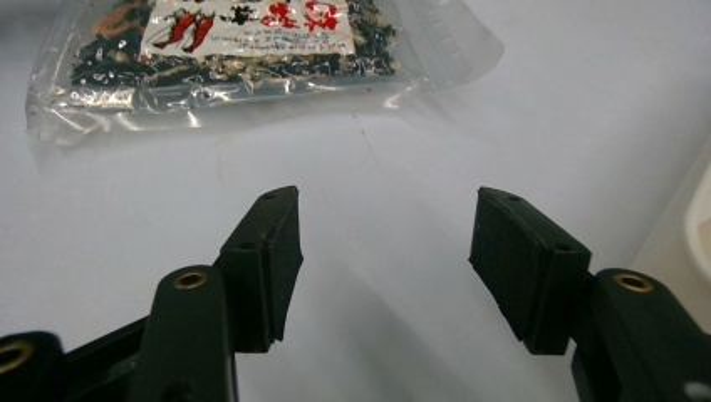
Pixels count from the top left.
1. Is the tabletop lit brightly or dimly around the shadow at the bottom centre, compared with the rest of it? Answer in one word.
Dimly
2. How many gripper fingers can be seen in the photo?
There are two gripper fingers.
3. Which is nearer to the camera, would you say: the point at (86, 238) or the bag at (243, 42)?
The point at (86, 238).
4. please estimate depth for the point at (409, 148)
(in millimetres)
193 mm.
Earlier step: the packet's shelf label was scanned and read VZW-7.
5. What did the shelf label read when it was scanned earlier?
VZW-7
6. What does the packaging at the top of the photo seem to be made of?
clear plastic
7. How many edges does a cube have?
twelve edges
